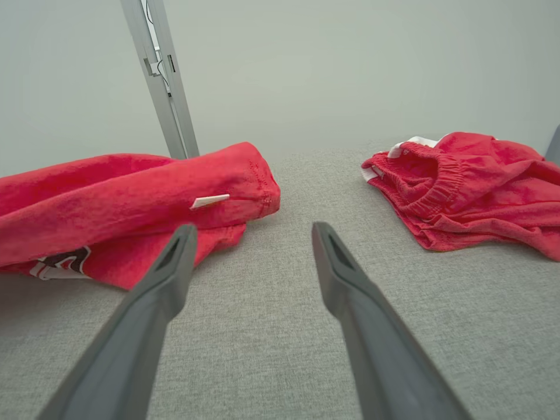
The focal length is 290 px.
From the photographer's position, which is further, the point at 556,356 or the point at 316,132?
the point at 316,132

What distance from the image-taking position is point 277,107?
68.8 cm

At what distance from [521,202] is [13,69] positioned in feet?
2.946

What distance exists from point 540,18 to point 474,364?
2.737 feet

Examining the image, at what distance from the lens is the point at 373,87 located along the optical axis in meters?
0.694

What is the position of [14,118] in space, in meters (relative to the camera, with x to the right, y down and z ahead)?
(-0.645, -0.224, 0.605)

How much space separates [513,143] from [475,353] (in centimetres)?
23.3

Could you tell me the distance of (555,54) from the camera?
70.4cm

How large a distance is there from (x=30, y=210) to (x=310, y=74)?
0.617m

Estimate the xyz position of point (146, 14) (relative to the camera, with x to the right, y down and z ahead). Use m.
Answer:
(-0.272, -0.404, 0.549)

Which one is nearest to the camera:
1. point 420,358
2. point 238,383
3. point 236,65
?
point 420,358

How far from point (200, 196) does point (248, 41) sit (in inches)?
20.05

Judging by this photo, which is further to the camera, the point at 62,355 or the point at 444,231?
the point at 444,231

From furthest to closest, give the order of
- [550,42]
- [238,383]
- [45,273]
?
[550,42] > [45,273] > [238,383]

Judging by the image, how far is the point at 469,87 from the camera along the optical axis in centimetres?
72.2

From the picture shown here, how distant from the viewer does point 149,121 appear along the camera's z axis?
0.661 m

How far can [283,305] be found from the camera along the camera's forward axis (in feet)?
0.686

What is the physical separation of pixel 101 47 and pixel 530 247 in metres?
0.762

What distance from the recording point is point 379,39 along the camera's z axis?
25.19 inches

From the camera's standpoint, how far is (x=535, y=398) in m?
0.163

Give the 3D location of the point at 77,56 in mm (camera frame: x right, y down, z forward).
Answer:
(-440, -336, 562)

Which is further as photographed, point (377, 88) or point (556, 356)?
point (377, 88)

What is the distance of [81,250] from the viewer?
0.232 m
